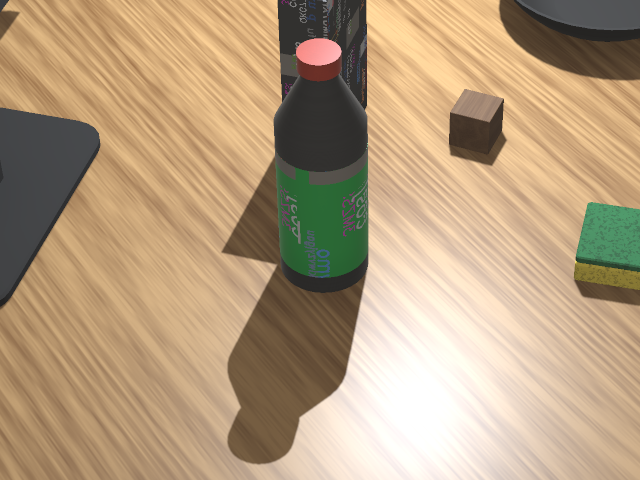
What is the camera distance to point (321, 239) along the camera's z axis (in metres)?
1.249

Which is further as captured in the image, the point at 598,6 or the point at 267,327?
the point at 598,6

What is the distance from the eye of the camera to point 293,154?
47.44 inches

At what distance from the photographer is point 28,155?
1391mm

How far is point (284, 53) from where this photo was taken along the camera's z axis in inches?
51.67

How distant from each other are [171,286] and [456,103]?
0.273 metres

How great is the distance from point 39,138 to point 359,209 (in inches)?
11.81

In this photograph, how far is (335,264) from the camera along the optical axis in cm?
126.7

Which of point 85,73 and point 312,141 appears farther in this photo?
point 85,73

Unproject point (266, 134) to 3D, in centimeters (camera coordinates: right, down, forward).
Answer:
(-4.2, -8.4, 141.9)

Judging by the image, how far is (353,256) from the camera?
4.169ft

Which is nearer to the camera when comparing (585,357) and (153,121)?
(585,357)

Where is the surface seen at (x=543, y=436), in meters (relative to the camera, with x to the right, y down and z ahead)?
(0.147, 0.129, 1.179)

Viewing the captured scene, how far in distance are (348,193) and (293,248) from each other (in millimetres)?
66

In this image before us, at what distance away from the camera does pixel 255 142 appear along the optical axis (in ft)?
4.633

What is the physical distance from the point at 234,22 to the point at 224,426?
46.2 cm

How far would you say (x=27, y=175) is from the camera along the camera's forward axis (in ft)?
4.504
